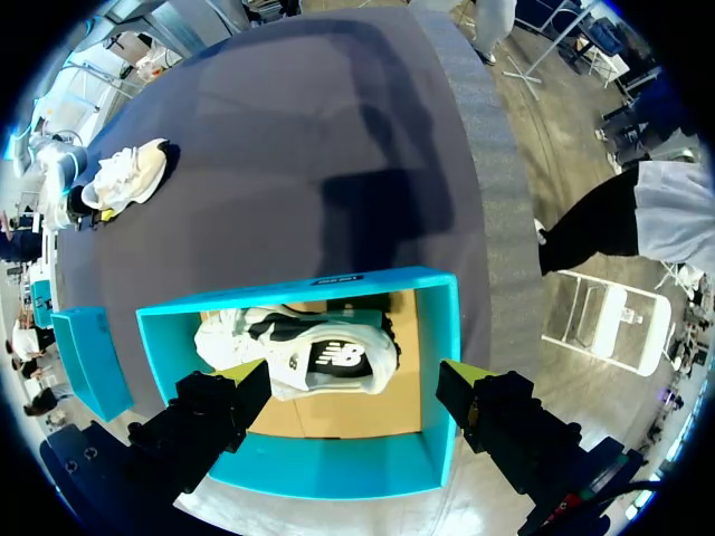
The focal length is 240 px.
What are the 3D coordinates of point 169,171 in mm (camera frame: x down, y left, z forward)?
(-203, 369, 326)

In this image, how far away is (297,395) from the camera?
0.229 metres

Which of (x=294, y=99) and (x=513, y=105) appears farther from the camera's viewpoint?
(x=513, y=105)

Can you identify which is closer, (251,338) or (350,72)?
(251,338)

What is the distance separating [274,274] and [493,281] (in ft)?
1.098

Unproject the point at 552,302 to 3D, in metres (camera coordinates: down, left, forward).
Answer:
(0.173, -1.196, 1.061)

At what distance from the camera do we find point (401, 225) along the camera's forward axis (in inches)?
12.67

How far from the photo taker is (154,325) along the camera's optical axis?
0.234m

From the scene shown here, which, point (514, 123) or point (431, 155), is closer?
point (431, 155)

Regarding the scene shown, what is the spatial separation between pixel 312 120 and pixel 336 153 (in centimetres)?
7.8

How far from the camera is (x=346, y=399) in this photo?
341 millimetres

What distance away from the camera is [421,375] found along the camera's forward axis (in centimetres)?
32.6

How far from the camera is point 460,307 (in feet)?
1.073

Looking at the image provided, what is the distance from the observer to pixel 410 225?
0.321m

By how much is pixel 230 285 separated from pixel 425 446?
410mm

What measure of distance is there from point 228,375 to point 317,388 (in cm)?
18.3

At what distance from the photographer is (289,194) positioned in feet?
1.062

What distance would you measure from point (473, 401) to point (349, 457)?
0.344 meters

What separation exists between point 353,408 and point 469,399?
32.1 cm

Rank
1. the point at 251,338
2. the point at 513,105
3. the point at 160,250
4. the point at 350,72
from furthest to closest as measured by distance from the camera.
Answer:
1. the point at 513,105
2. the point at 160,250
3. the point at 350,72
4. the point at 251,338

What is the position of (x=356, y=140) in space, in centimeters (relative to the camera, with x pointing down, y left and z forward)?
(-20.1, -0.2, 31.5)

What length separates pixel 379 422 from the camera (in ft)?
1.121

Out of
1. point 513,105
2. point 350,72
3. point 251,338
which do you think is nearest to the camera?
point 251,338
